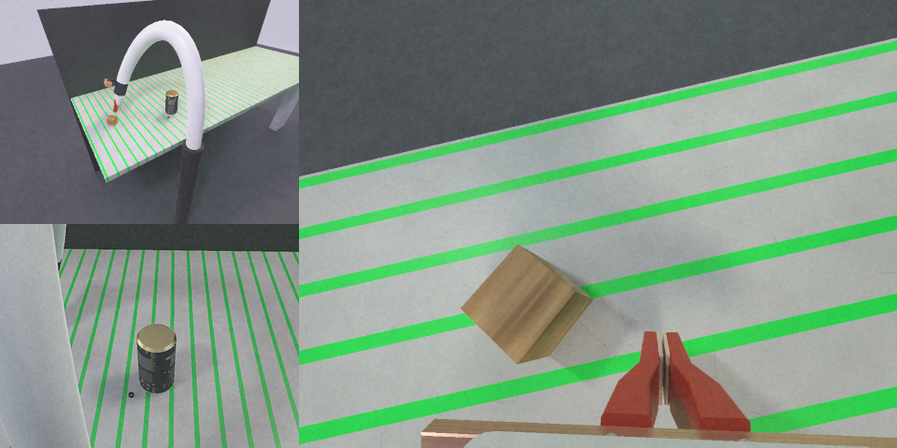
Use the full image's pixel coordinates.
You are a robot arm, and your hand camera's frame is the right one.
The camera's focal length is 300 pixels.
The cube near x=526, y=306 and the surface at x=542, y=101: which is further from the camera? surface at x=542, y=101
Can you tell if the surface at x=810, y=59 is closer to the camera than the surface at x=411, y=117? yep
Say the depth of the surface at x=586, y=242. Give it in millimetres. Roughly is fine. 196
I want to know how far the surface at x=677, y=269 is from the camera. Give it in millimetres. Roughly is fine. 178
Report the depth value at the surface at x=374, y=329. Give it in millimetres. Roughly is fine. 207
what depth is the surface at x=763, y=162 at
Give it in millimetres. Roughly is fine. 188
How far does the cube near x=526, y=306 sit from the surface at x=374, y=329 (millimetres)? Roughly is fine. 123
